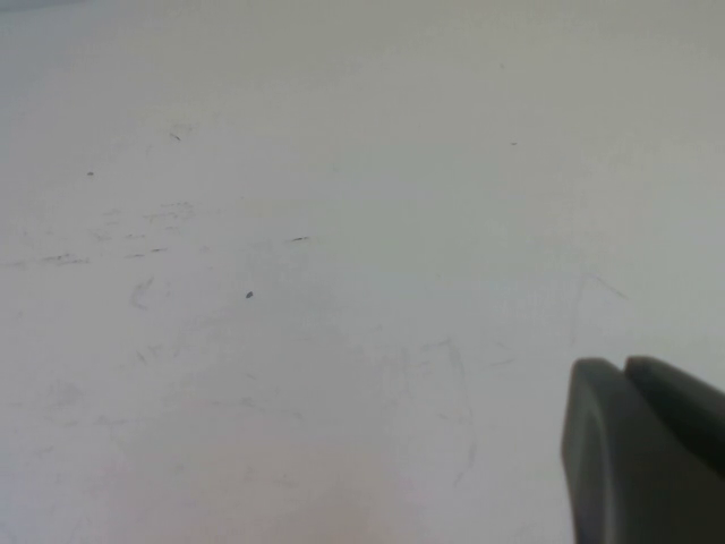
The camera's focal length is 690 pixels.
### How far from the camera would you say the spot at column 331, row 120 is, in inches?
12.0

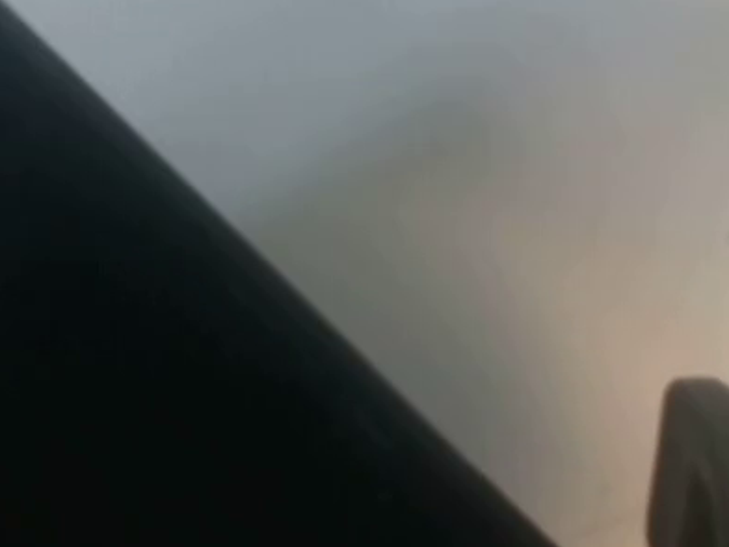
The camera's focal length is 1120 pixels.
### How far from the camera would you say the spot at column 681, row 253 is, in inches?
8.3

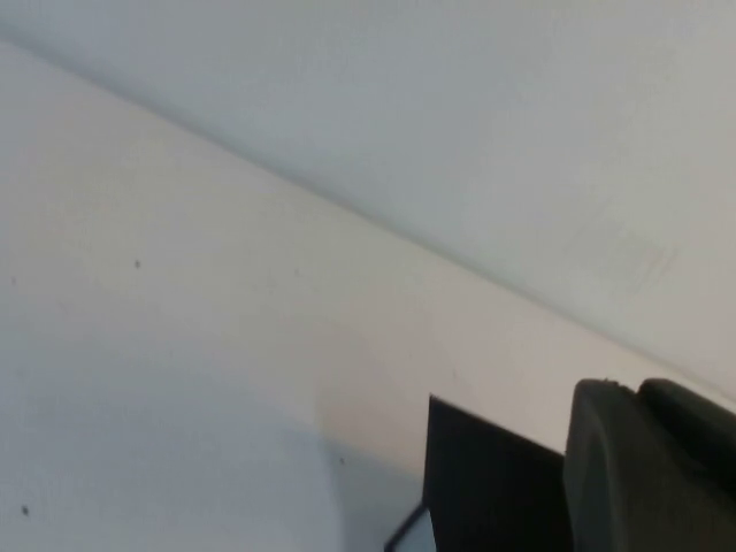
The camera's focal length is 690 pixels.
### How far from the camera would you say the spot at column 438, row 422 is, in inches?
15.3

